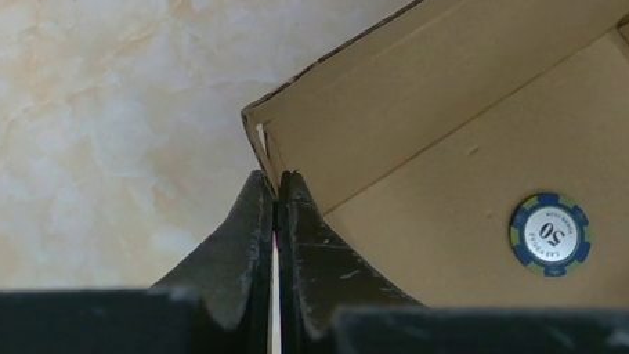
Q: If you start at the box at x=603, y=118 and move toward the blue poker chip at x=550, y=224 in the picture, do you go down or up?
a) up
b) down
A: b
Q: Compared with 20 mm, is the blue poker chip at x=550, y=224 wider?
a) No
b) Yes
A: b
Q: To sit in the horizontal centre of the image, should the box at x=603, y=118 move right or left?
a) left
b) right
A: a
